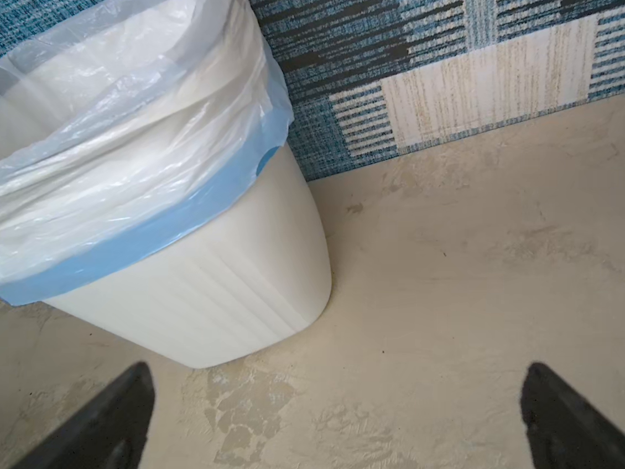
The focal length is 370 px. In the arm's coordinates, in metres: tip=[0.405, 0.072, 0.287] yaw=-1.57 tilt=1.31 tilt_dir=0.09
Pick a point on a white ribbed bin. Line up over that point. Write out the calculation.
White ribbed bin: pixel (217, 290)
Spot straight below the gripper: below the image
Offset right in the image ≈ -0.141 m
Offset up in the image ≈ 0.131 m
Image right, in the arm's axes = (cos(yaw), sin(yaw)) = (cos(-1.57), sin(-1.57)) = (0.001, -1.000)
Image up, in the arm's axes = (-sin(yaw), cos(yaw)) = (1.000, 0.001)
Move = offset right · image right + offset up · image up = -0.141 · (0.001, -1.000) + 0.131 · (1.000, 0.001) = (0.131, 0.141) m
Target = tip + move = (0.405, 0.072) + (0.131, 0.141) = (0.536, 0.213) m
Length of the move = √(0.131² + 0.141²) = 0.192 m
Already lined up (within 0.02 m)? 0.192 ≥ 0.02, so no
